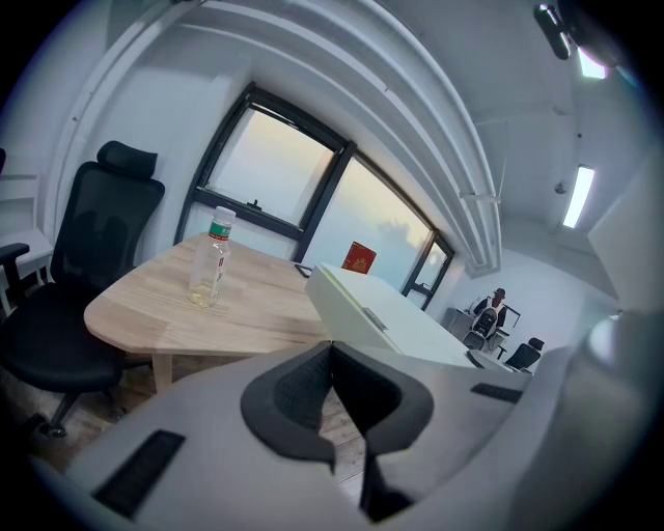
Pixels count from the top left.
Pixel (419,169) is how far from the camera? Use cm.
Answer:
115.2
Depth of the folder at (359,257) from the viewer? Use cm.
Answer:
82.6
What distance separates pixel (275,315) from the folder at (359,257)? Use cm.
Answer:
56.6
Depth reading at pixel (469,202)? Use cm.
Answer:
127.2
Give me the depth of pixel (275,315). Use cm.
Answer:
36.9
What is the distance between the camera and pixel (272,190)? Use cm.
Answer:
106.3
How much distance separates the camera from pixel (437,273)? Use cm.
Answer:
237.3
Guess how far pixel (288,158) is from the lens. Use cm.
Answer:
101.7
